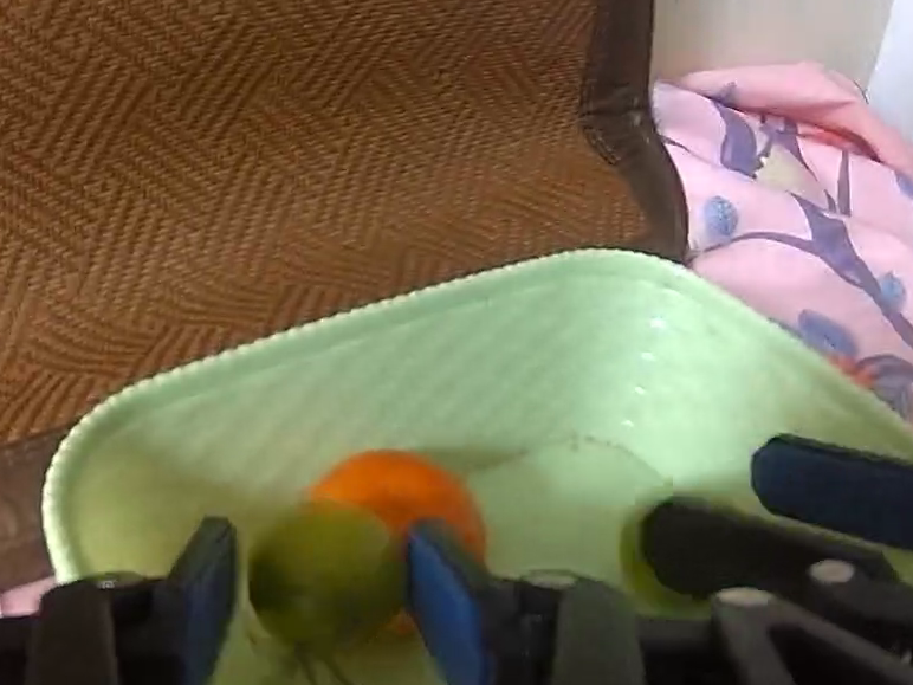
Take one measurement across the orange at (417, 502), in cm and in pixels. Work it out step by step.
Actual size ≈ 3.4 cm
Endpoints: (338, 464), (485, 535)
Apparent size = √((485 - 338)² + (535 - 464)²) = 163 px
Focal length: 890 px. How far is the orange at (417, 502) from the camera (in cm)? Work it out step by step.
Depth = focal length · actual size / apparent size = 890 · 3.4 / 163 = 18.6 cm
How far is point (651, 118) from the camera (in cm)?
32.3
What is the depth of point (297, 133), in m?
0.258
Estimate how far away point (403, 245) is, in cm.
28.1
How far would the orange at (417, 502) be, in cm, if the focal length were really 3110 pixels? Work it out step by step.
Depth = focal length · actual size / apparent size = 3110 · 3.4 / 163 = 64.9 cm
